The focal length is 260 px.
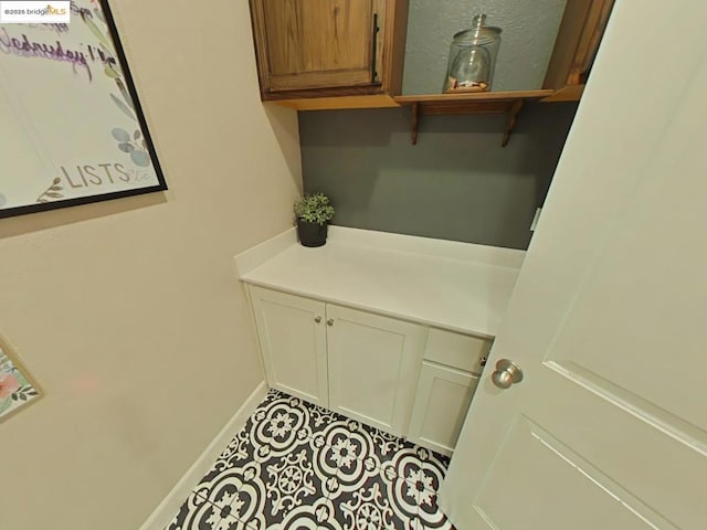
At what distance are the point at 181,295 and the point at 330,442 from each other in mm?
1013

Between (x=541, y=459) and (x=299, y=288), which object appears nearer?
(x=541, y=459)

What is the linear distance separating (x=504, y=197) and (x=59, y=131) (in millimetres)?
1474

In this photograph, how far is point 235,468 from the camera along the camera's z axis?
120 centimetres

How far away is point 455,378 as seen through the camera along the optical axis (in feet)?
3.23

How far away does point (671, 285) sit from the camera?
415 millimetres

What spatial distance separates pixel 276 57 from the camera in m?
1.03

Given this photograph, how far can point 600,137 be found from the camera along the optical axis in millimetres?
431

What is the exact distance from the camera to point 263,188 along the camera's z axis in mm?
1219

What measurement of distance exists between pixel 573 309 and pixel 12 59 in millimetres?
1213

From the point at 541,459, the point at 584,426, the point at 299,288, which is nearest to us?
the point at 584,426

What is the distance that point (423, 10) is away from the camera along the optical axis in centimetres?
103

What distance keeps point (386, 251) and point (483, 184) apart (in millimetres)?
574

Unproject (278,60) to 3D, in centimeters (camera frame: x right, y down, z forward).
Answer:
(-30, -81, 103)

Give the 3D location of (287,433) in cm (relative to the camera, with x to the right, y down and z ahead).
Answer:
(-34, 88, 135)

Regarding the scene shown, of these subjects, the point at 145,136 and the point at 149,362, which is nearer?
the point at 145,136

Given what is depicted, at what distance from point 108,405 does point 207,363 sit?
0.34 metres

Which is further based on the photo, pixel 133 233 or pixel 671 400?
pixel 133 233

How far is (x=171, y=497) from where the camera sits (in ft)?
3.38

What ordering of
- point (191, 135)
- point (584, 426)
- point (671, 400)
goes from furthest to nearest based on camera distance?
point (191, 135)
point (584, 426)
point (671, 400)

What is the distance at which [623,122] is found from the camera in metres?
0.41

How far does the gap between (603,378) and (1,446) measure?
4.35 ft

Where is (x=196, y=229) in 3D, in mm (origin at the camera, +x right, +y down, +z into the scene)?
(-570, -130, 937)
